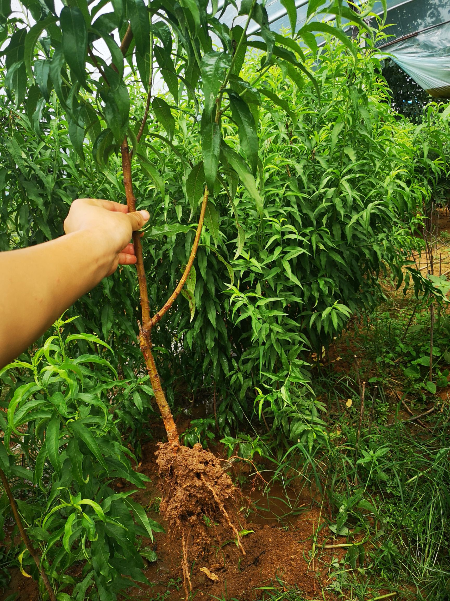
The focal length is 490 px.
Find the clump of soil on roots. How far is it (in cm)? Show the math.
Position in the image: (196, 500)
Endpoints: (185, 446), (186, 597)
Size in pixels = sqrt((186 - 185)**2 + (597 - 446)**2) = 151 px
Real size ~ 23.6 cm
Distance = focal length * real size / size in pixels = 490 * 23.6 / 151 = 76.6 cm
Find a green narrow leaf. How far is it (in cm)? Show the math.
Position in the image: (245, 128)
Endpoints: (234, 92), (255, 172)
Size in pixels = sqrt((255 - 234)**2 + (172 - 92)**2) = 83 px
Real size ~ 9.7 cm
Distance = focal length * real size / size in pixels = 490 * 9.7 / 83 = 57.3 cm
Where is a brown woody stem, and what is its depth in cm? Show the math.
Position in the image: (144, 283)
Endpoints: (127, 30), (173, 447)
Size in pixels = sqrt((173 - 127)**2 + (447 - 30)**2) = 420 px
Real size ~ 58.1 cm
Distance = focal length * real size / size in pixels = 490 * 58.1 / 420 = 67.8 cm
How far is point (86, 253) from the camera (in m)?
0.56
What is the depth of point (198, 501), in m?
0.77
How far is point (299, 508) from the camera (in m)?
1.07
